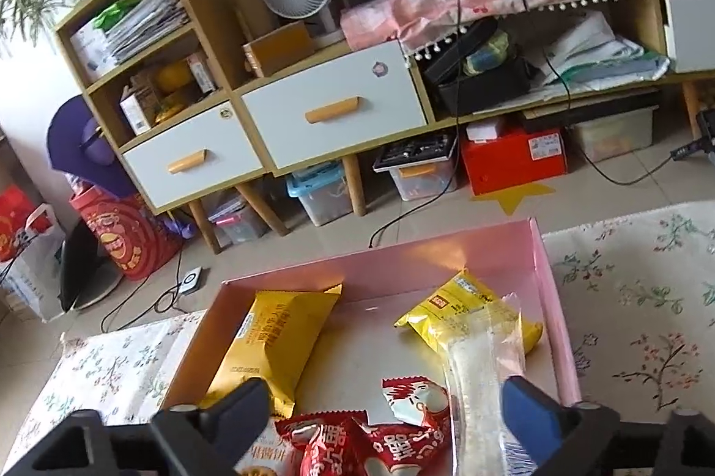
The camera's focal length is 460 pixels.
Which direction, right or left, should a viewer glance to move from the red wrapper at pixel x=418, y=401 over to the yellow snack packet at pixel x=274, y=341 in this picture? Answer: Left
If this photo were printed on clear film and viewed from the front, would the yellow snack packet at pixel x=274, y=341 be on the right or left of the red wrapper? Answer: Left
